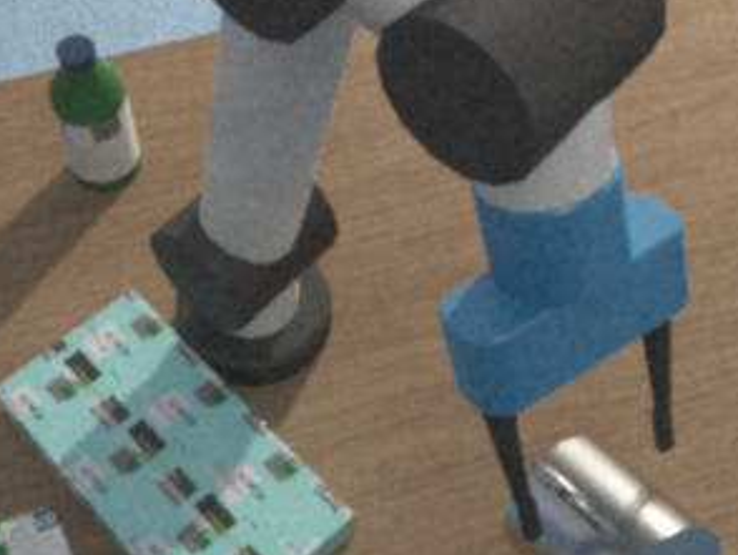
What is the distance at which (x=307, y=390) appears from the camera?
92.5 cm

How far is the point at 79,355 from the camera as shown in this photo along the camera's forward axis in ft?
2.971

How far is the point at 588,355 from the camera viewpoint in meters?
0.638

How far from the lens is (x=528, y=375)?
2.037 ft

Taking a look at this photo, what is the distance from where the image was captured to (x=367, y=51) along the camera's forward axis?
3.662 feet

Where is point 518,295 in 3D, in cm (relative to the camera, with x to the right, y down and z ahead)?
(7.4, 0.9, 61.2)

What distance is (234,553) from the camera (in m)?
0.823

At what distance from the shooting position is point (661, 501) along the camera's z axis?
737mm

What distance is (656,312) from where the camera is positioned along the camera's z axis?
2.139 ft

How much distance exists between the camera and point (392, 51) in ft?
1.777
